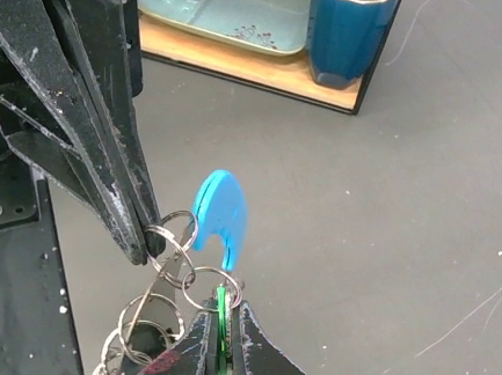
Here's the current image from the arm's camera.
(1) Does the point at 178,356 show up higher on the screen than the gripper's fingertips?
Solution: No.
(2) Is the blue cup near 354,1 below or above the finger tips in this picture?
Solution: Above.
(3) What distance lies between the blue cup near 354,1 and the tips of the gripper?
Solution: 15.2 inches.
